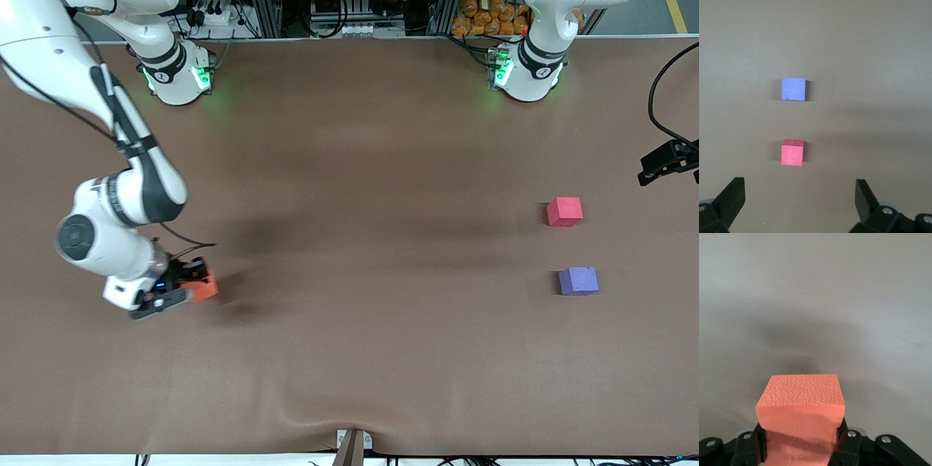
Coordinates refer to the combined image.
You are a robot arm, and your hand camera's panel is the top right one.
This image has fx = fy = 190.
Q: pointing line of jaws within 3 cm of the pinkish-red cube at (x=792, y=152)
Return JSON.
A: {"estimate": false}
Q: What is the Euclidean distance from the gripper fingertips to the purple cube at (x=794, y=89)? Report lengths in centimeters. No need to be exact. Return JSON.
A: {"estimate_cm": 37}
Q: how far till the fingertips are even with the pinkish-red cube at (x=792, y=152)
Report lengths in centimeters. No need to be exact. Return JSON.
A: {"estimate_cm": 37}
